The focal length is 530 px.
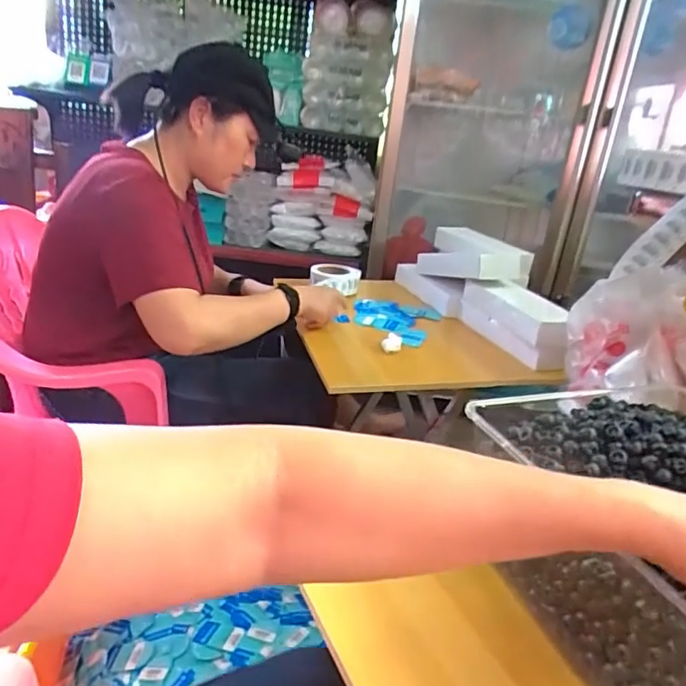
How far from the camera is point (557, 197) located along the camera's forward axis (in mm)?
1535

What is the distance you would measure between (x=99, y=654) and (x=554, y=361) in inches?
35.12

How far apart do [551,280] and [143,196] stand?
1.15 m

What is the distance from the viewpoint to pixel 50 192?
180.3 centimetres

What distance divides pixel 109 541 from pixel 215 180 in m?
0.90

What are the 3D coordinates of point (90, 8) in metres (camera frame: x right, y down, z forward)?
(-0.858, -1.136, 1.816)

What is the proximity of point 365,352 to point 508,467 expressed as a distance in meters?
0.69

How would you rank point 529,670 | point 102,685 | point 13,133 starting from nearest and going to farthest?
point 529,670 → point 102,685 → point 13,133

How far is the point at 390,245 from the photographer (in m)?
1.79

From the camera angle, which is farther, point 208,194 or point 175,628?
point 208,194

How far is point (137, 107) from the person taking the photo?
1.01 m

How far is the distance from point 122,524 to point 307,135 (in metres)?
1.69

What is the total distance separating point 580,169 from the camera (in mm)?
1459

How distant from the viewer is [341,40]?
1630 millimetres

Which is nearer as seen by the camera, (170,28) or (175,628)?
(175,628)

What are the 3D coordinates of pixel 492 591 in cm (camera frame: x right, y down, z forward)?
(13.3, 22.2, 47.7)

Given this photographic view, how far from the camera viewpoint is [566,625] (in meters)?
0.42

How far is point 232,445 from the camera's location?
10.38 inches

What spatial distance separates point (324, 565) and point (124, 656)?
750 millimetres

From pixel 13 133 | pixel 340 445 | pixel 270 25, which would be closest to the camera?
pixel 340 445

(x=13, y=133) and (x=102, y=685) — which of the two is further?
(x=13, y=133)

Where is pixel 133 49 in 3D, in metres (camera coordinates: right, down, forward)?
(-0.660, -0.925, 1.682)

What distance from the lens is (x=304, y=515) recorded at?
0.27m
